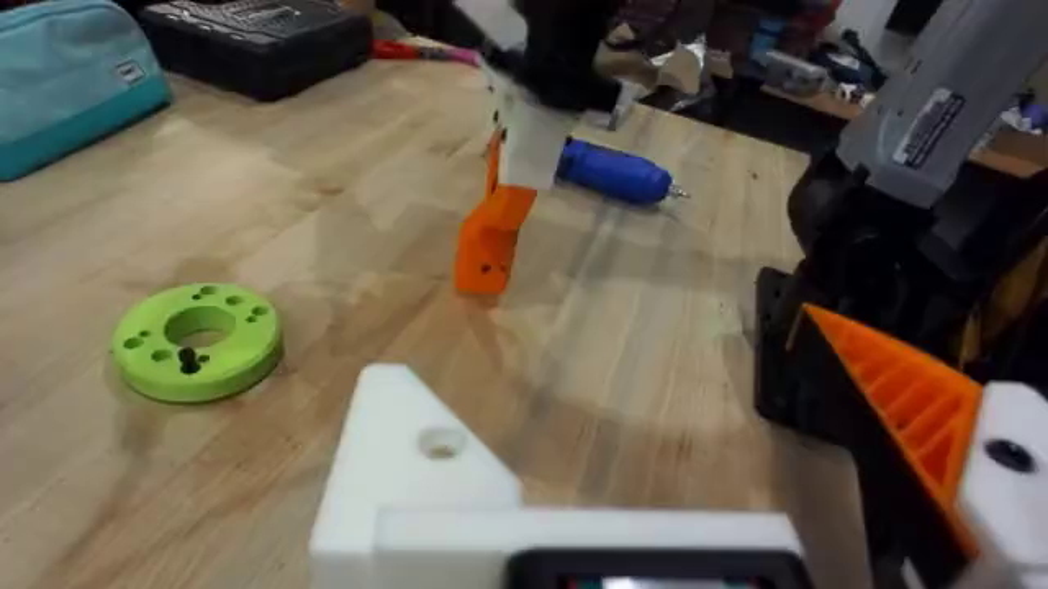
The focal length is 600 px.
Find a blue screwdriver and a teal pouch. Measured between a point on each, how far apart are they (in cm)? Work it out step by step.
Blue screwdriver: at (616, 169), depth ≈ 61.3 cm
Teal pouch: at (64, 74), depth ≈ 49.6 cm
Difference across the image ≈ 48.2 cm
Depth difference = 61.3 - 49.6 = 11.7 cm
Straight-line distance = √(difference across the image² + depth difference²) = √(48.2² + 11.7²) = 49.6 cm
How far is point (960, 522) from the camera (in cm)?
10.3
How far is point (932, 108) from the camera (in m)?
0.342
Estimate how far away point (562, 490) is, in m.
0.335
